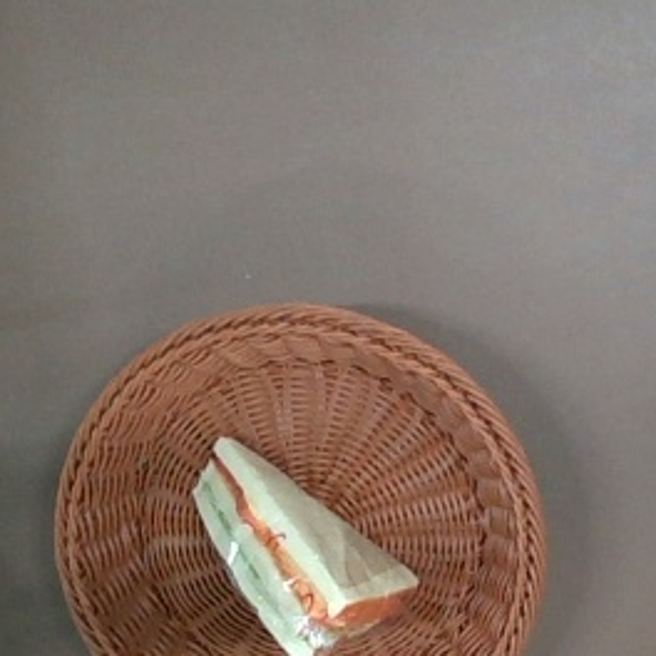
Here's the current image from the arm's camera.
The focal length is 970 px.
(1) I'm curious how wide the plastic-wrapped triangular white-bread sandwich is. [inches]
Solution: 2.8 inches.
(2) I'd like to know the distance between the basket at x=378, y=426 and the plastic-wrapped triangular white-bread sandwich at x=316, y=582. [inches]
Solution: 4.8 inches.
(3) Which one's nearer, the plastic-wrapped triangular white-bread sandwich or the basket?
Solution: The plastic-wrapped triangular white-bread sandwich.
